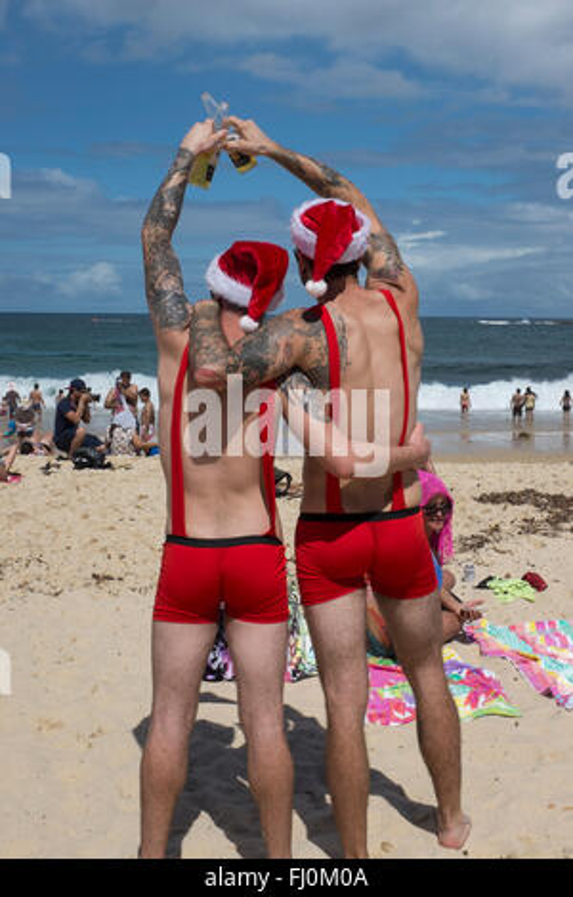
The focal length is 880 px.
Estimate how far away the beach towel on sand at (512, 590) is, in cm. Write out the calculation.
Opposite edges: (488, 588), (535, 591)
Actual size ≈ 35.3 cm
Apparent size = √((535 - 488)² + (591 - 588)²) = 47 px
Distance = focal length · actual size / apparent size = 880 · 35.3 / 47 = 660.9 cm
